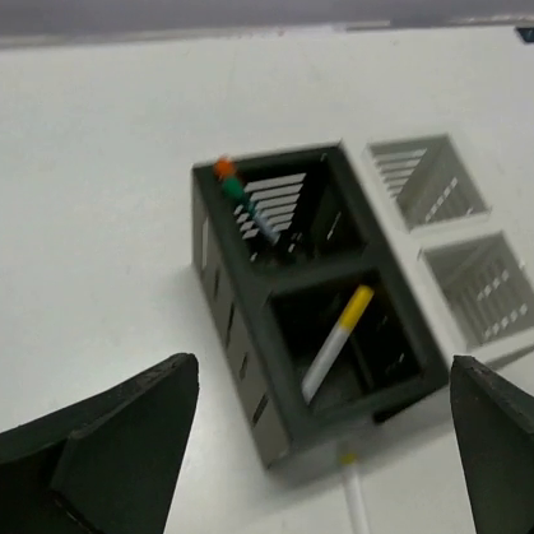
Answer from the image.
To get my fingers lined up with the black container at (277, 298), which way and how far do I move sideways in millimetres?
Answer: Left by 34 millimeters.
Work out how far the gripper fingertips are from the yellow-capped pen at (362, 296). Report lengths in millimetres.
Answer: 187 millimeters.
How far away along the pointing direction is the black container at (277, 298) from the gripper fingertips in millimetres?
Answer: 117 millimeters.
